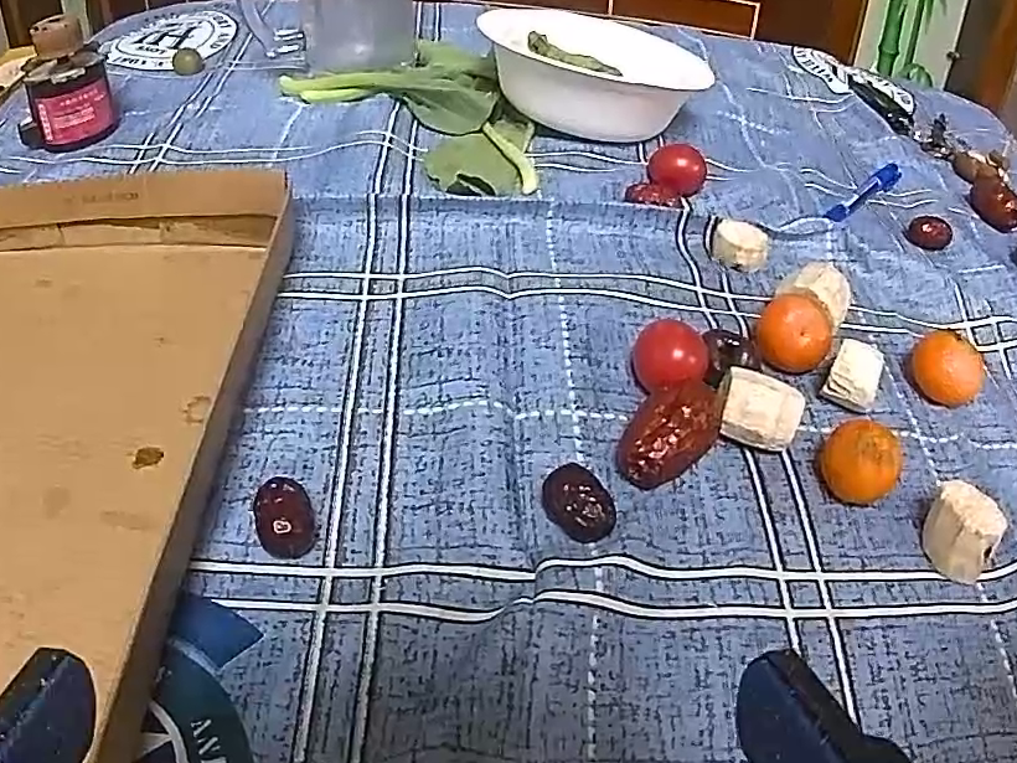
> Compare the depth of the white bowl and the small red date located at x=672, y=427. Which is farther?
Farther: the white bowl
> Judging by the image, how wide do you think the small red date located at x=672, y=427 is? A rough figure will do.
Roughly 28mm.
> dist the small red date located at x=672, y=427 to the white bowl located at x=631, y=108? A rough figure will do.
~242mm
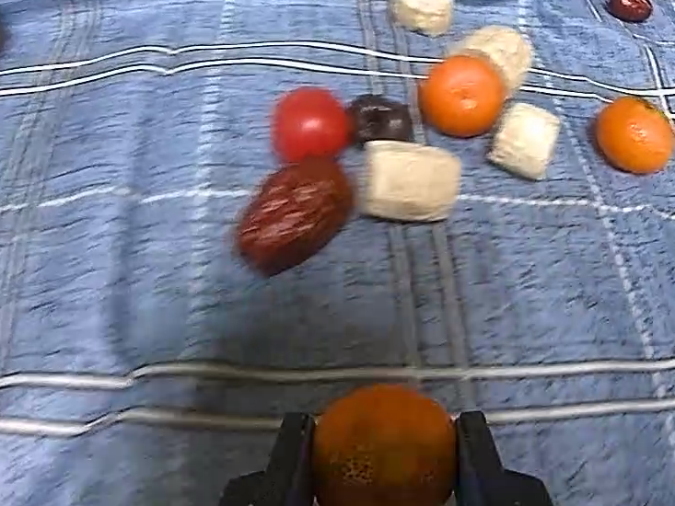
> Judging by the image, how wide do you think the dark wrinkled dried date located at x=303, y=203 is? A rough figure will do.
Roughly 27mm.
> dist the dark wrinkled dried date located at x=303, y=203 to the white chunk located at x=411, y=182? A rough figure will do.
~37mm
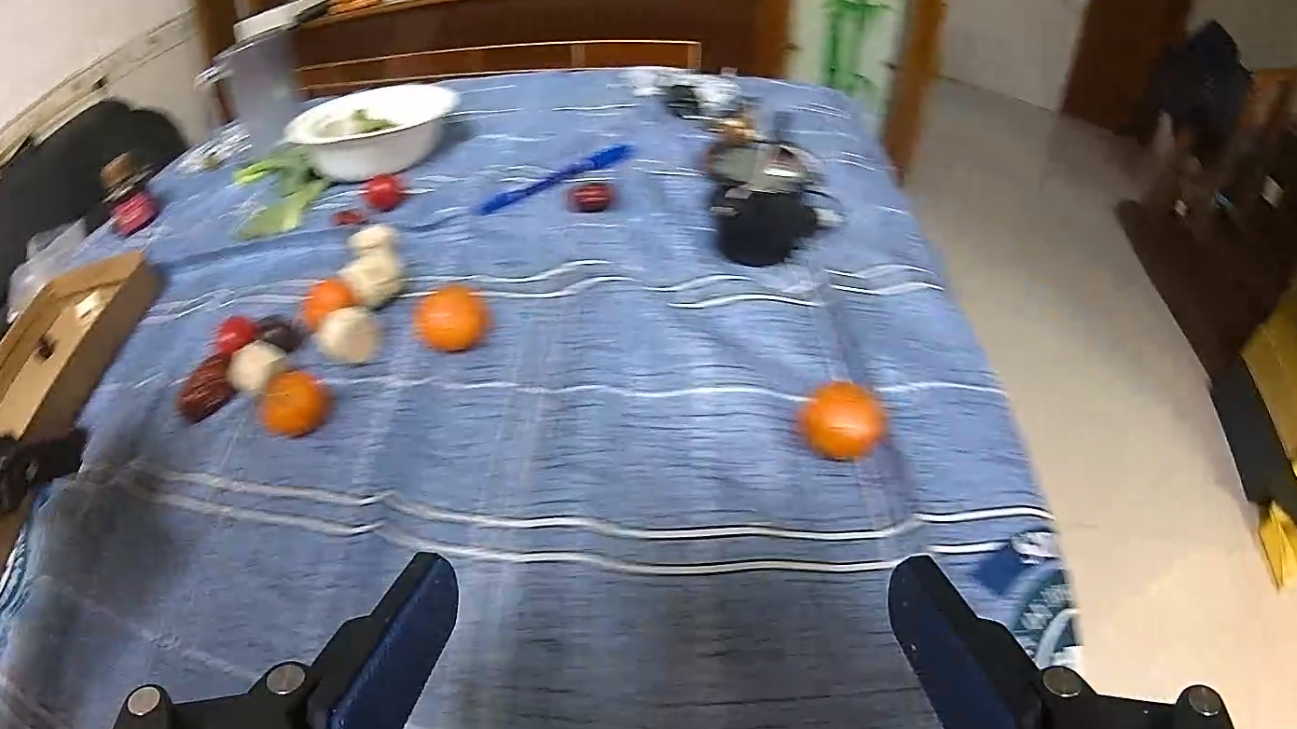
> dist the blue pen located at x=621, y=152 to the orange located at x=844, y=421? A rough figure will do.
~312mm
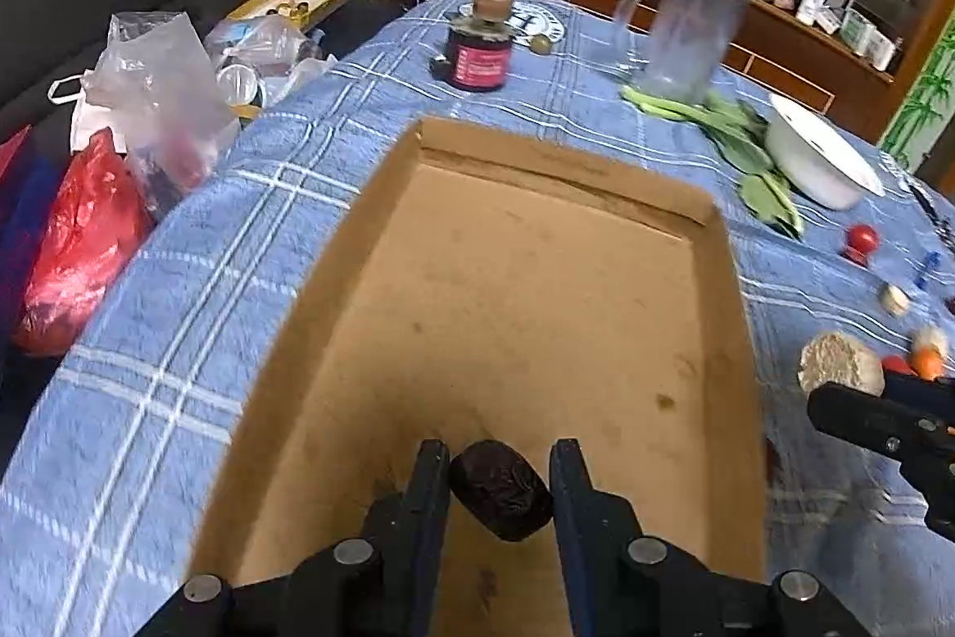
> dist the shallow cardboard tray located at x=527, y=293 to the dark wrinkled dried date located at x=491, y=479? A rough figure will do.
~169mm
